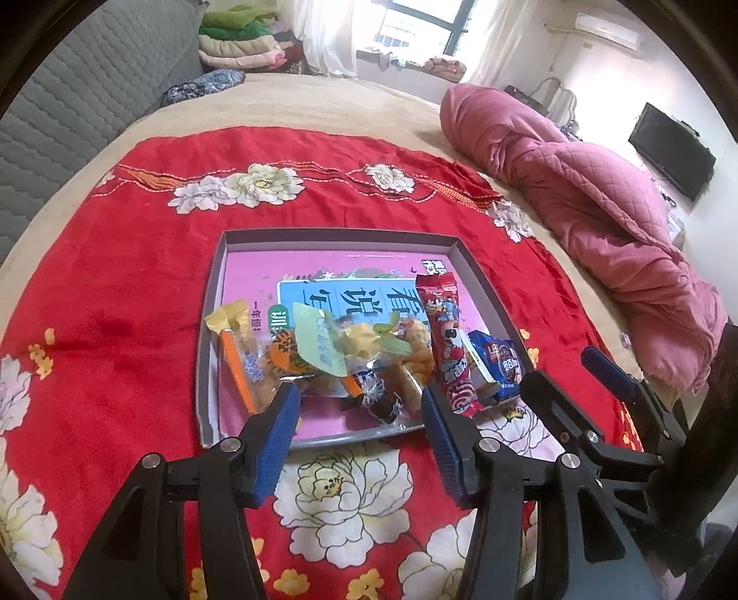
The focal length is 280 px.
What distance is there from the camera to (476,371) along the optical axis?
218 millimetres

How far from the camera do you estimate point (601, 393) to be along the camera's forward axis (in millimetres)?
290

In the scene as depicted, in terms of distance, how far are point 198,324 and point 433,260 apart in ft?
0.950

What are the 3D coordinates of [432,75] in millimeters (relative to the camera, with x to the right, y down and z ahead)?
(686, -2384, 2009)

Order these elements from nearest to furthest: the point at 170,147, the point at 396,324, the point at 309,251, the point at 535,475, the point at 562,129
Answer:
1. the point at 535,475
2. the point at 396,324
3. the point at 309,251
4. the point at 170,147
5. the point at 562,129

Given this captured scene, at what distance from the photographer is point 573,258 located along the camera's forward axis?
542mm

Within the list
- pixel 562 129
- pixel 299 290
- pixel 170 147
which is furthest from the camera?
pixel 562 129

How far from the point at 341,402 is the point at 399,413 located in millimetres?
48

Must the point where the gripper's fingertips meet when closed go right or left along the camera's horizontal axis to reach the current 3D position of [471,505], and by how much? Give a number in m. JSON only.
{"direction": "right", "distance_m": 0.031}

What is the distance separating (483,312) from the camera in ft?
1.049

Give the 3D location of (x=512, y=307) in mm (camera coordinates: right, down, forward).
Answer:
(197, -12, 340)

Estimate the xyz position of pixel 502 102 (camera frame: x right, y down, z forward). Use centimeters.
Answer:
(38.7, -59.2, 55.1)

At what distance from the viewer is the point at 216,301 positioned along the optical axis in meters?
0.239

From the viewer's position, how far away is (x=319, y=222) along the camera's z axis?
0.358 metres

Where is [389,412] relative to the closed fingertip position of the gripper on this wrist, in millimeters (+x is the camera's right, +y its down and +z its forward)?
(20, 36, 71)

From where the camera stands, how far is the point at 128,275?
22.9cm

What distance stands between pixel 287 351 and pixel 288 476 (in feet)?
0.302

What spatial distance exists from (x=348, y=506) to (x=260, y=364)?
121 millimetres

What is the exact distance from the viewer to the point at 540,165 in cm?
56.2

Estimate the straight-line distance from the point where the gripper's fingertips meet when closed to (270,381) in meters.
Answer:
0.074

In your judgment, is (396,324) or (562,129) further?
(562,129)

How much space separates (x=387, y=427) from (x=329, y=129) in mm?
688

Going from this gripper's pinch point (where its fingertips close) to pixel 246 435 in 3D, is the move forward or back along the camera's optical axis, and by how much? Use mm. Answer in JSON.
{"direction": "back", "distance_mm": 49}

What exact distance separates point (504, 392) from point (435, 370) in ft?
0.220

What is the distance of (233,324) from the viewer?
21.3 cm

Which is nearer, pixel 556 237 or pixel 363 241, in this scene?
pixel 363 241

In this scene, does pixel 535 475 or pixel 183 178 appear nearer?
pixel 535 475
